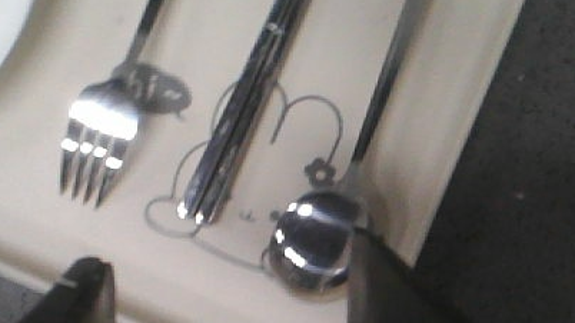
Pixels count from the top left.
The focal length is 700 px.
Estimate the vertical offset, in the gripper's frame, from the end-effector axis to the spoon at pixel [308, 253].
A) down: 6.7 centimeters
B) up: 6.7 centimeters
A) down: 6.7 centimeters

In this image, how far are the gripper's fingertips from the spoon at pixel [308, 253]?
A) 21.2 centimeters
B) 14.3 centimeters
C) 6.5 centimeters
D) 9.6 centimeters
B) 14.3 centimeters

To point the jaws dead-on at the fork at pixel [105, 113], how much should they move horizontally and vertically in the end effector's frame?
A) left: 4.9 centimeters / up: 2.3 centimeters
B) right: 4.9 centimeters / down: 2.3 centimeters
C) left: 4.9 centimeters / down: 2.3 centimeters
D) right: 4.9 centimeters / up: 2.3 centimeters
C) left: 4.9 centimeters / down: 2.3 centimeters

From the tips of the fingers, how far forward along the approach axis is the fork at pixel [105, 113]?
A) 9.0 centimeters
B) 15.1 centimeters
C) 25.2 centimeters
B) 15.1 centimeters

